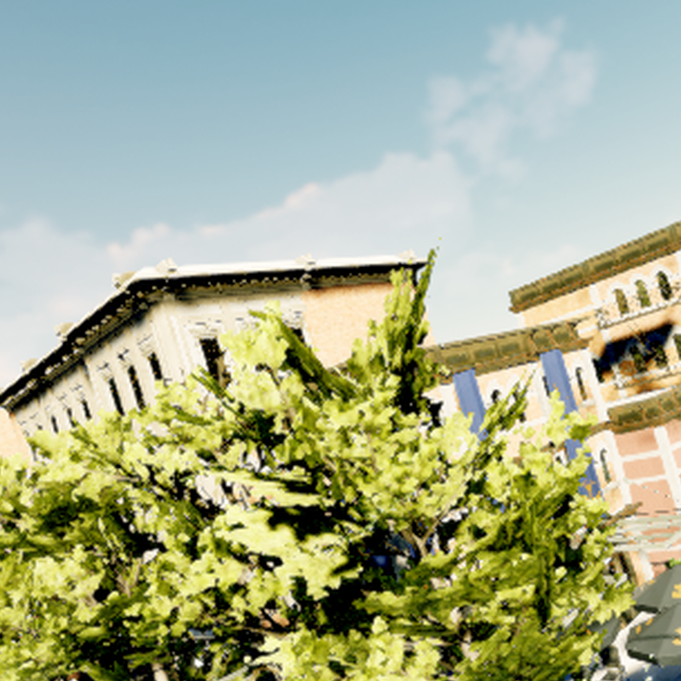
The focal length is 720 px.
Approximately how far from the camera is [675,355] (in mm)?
26947

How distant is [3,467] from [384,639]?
19831 mm

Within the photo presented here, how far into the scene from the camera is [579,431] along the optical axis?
9.42m

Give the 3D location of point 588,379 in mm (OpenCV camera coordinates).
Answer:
(8176, 1325, 22592)

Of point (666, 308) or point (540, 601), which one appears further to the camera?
point (666, 308)

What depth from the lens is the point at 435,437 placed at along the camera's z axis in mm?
7866

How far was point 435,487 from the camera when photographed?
7894mm

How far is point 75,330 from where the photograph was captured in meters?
24.9

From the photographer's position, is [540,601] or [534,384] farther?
[534,384]

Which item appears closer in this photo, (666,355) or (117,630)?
(117,630)

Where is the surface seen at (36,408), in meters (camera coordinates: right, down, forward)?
(-12.05, 3.02, 31.25)

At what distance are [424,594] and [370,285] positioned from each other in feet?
65.7

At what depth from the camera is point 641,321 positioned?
91.6 ft

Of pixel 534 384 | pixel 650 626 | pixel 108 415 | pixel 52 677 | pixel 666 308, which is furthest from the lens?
pixel 666 308

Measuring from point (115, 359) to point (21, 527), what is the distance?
8.58 meters

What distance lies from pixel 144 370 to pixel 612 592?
57.9 feet

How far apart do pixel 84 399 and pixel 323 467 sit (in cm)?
2088

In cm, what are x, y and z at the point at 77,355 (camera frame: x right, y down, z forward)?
(-906, 72, 2720)

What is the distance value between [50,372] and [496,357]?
1795 centimetres

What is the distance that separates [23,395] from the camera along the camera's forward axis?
1260 inches

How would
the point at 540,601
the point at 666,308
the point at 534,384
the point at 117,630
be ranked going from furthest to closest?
1. the point at 666,308
2. the point at 534,384
3. the point at 117,630
4. the point at 540,601

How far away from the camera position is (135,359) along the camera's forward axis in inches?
918

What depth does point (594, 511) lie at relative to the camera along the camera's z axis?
9.43 meters
